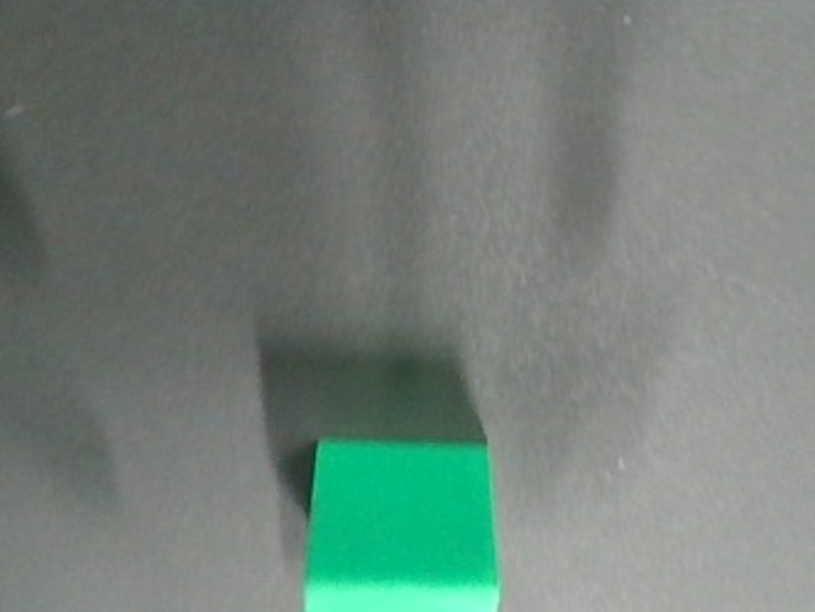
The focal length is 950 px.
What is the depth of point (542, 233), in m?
0.158
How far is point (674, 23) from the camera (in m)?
0.134
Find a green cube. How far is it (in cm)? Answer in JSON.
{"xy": [400, 556], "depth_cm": 17.4}
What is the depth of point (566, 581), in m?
0.227
